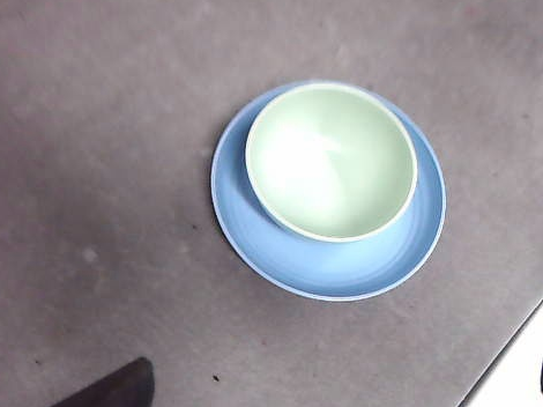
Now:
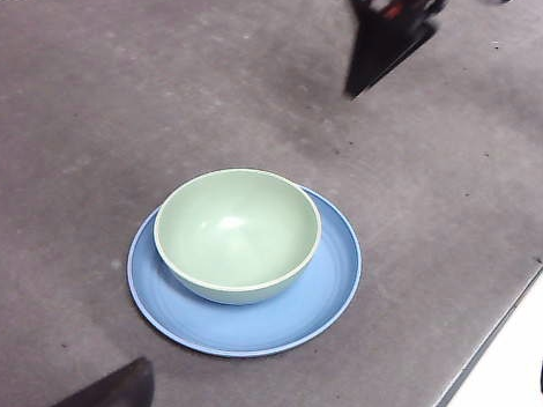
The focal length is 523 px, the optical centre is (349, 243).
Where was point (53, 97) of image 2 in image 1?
out of view
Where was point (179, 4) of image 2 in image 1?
out of view
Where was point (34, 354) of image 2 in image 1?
[3, 371]
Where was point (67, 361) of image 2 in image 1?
[42, 381]
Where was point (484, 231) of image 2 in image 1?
[507, 227]
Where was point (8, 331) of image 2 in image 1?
out of view
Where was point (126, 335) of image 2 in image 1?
[106, 350]
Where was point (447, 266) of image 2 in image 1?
[462, 272]
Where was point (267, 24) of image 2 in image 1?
out of view
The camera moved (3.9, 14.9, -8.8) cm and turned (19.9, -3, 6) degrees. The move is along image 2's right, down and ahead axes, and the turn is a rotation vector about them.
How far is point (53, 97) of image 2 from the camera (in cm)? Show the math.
Match in image 1: out of view, so can't triangulate
Depth: about 61.4 cm
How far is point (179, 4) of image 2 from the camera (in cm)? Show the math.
Match in image 1: out of view, so can't triangulate
Depth: about 78.8 cm
